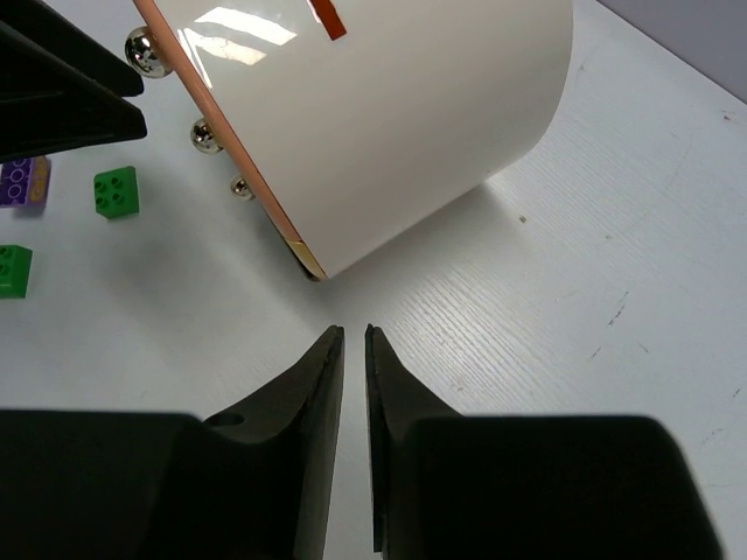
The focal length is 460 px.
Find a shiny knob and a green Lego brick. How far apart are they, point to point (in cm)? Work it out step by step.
Shiny knob: at (141, 55), depth ≈ 21.5 cm
Green Lego brick: at (114, 187), depth ≈ 42.1 cm
Offset across the image ≈ 13.1 cm
Depth offset = 42.1 - 21.5 = 20.6 cm
Distance = √(offset across the image² + depth offset²) = √(13.1² + 20.6²) = 24.4 cm
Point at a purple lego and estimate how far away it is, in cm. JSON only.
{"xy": [25, 177], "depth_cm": 43.2}
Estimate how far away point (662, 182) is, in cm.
39.7
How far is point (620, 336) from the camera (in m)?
0.373
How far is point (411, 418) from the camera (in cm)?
7.8
